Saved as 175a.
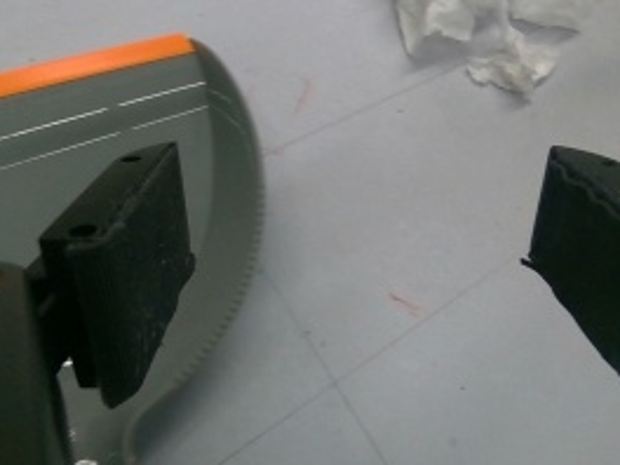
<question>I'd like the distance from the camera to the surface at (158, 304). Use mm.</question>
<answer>94 millimeters</answer>
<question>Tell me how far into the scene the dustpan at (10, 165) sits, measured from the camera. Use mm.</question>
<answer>196 millimeters</answer>
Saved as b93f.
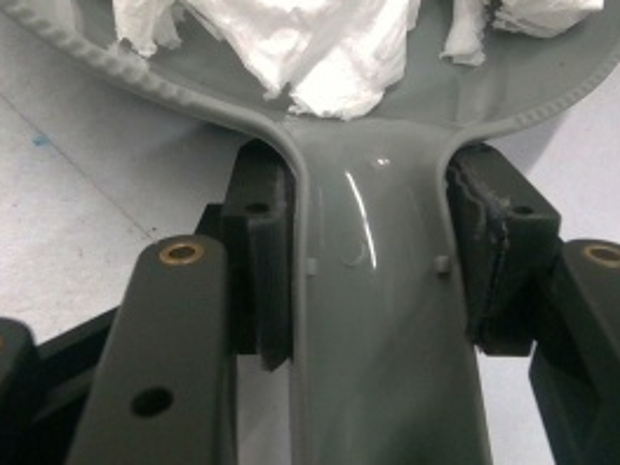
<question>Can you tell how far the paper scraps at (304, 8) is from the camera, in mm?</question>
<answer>95 millimeters</answer>
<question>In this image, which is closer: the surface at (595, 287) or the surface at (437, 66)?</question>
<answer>The surface at (595, 287)</answer>
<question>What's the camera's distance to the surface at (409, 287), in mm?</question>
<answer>84 millimeters</answer>
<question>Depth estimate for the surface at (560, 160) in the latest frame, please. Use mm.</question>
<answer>137 millimeters</answer>
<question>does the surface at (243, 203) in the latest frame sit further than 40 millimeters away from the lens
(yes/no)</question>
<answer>Yes</answer>
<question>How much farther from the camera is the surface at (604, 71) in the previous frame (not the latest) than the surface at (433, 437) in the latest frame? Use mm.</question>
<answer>192 millimeters</answer>
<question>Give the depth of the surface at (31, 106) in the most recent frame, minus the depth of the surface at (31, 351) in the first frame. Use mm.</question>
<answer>44 millimeters</answer>
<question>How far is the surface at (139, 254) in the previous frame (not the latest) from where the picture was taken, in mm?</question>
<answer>86 millimeters</answer>
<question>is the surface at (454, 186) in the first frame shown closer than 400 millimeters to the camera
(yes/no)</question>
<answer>Yes</answer>
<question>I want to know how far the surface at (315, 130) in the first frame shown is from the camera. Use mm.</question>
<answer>223 millimeters</answer>
